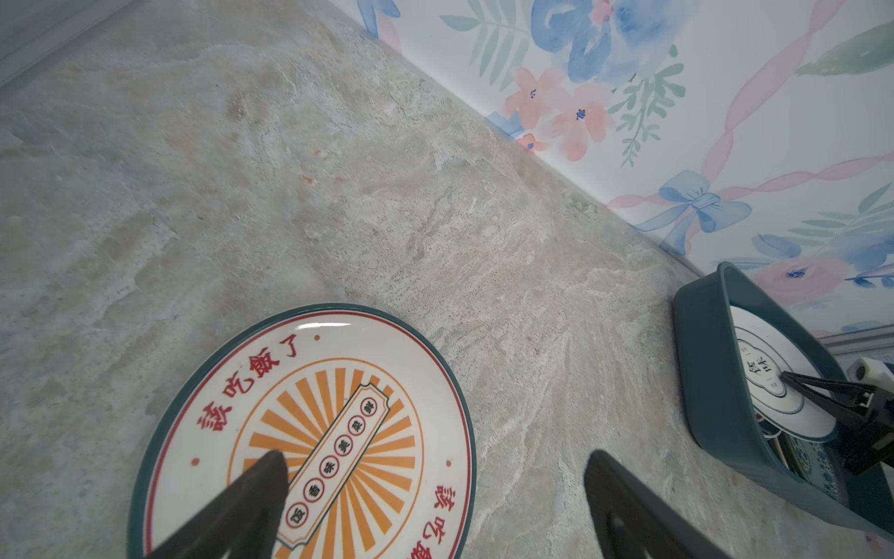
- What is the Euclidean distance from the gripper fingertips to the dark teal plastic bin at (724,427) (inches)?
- Approximately 15.6 inches.
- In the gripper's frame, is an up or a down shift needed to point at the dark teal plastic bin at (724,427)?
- Down.
